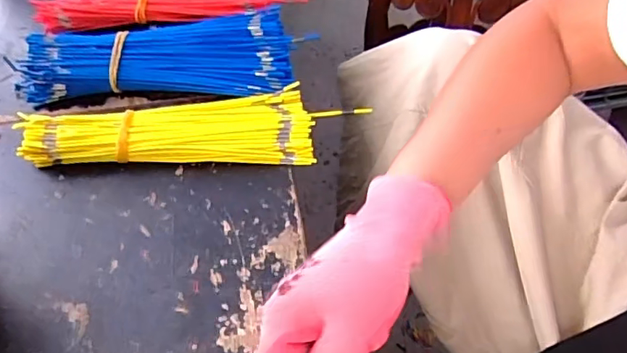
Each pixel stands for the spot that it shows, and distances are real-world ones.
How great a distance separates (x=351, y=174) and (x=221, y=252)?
0.25 meters

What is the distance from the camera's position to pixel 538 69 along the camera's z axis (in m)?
0.35

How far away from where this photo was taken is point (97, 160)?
0.44 m

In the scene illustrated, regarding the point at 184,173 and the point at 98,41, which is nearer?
the point at 184,173

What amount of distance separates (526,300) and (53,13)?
53.1cm

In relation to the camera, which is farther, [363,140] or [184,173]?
[363,140]

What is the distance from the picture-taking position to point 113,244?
39.8cm

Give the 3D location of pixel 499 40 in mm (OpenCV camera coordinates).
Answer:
(127, -93, 363)

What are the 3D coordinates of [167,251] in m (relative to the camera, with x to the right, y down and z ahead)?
(-0.109, 0.056, 0.392)

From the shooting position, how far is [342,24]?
4.548ft

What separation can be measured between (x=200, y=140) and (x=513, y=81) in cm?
24.1

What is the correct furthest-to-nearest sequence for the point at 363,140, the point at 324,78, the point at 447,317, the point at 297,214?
the point at 324,78
the point at 363,140
the point at 447,317
the point at 297,214

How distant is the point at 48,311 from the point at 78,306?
0.070 feet

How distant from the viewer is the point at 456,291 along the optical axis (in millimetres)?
474

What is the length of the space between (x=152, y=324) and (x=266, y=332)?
0.396ft

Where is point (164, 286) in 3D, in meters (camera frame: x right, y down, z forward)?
(-0.107, 0.079, 0.376)

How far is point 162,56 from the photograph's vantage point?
1.559 feet

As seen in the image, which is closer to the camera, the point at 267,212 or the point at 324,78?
the point at 267,212

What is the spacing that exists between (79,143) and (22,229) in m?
0.08

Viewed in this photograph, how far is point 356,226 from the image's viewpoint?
0.29 meters

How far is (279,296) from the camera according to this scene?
0.28m

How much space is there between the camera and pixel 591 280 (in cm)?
42.7

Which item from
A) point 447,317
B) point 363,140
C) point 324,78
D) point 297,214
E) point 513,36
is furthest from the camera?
point 324,78
